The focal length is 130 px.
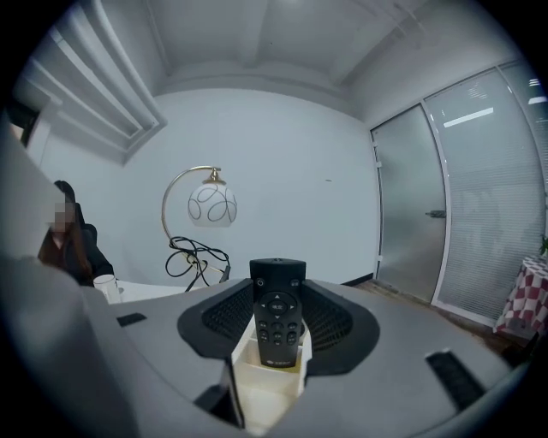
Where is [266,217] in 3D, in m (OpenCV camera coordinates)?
(-0.099, -0.001, 1.229)

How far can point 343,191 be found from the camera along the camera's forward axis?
1.442m

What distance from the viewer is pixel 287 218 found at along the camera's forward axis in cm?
127.8

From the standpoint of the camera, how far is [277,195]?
4.102ft

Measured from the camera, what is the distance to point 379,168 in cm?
153.7

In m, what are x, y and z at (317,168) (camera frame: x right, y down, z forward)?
(0.445, -0.554, 1.352)

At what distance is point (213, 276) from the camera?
1.111m

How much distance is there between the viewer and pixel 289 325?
102 millimetres

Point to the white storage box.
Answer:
(268, 388)

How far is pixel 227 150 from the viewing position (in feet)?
3.675

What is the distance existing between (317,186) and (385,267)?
156.7 centimetres

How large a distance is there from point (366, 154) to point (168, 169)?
243.8cm

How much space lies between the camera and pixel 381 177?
1.532 meters

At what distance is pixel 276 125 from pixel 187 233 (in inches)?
55.70

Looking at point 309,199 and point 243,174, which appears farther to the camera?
point 309,199

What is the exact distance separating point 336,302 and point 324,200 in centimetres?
141.8

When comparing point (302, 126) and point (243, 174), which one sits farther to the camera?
point (302, 126)

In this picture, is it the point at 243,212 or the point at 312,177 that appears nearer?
the point at 243,212
